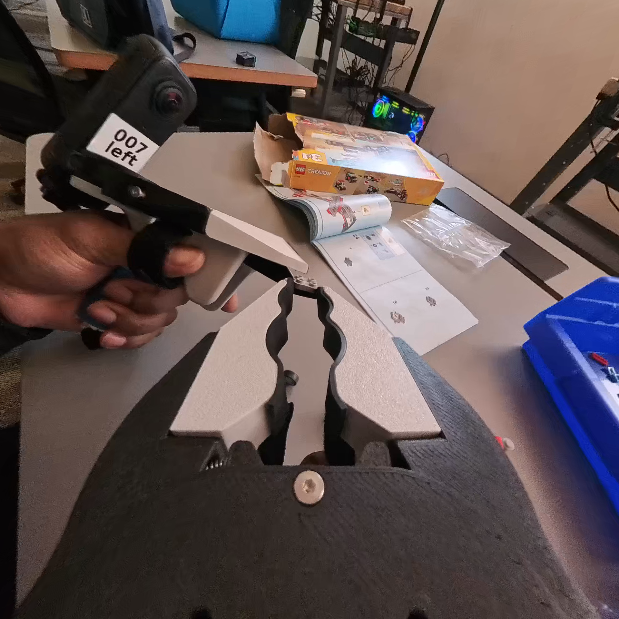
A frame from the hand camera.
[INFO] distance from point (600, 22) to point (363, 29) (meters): 1.5
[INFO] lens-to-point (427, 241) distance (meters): 0.4
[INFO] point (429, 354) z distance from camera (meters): 0.3
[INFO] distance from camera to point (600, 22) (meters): 1.6
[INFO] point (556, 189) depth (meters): 2.0
